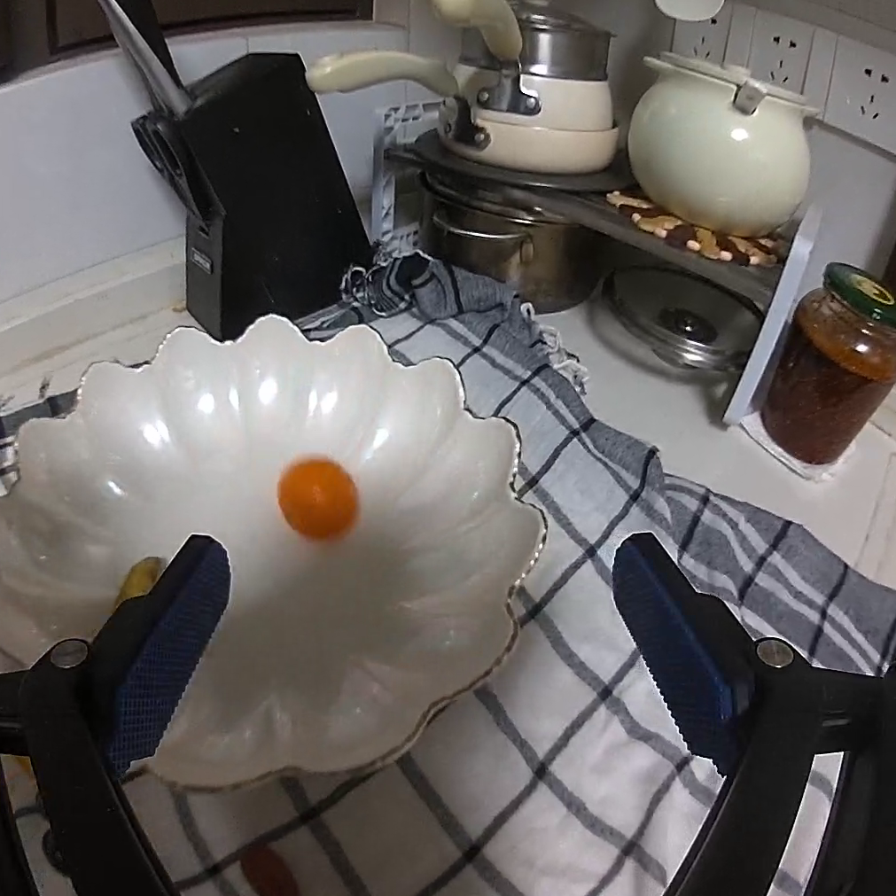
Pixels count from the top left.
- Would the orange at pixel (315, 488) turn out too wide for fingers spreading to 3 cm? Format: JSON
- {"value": true}
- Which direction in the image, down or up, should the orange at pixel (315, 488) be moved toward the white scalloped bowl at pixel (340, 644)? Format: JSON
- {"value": "down"}
